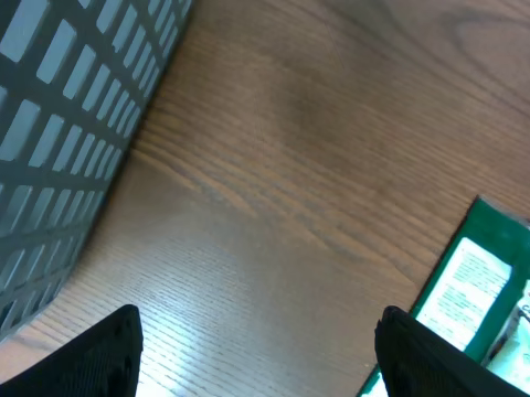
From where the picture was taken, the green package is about three hundred twenty-five millimetres away.
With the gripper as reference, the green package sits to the right.
